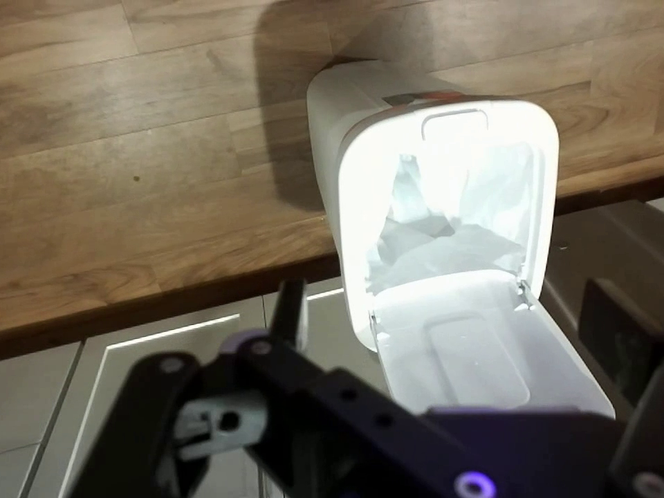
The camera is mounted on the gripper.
[request] What's the additional depth of point (220, 227) compared with point (225, 410)?
[reply] approximately 1184 millimetres
[request] What's the additional depth of point (518, 227) compared with point (132, 462)?
[reply] approximately 708 millimetres
[request] What's the additional depth of point (403, 371) compared with point (615, 330)?
[reply] approximately 581 millimetres
[request] depth check: point (133, 235) vs the can at (350, 207), which is farther
[reply] point (133, 235)
[request] How far do you reckon the can at (350, 207) is from point (403, 371)?
[reply] approximately 246 millimetres
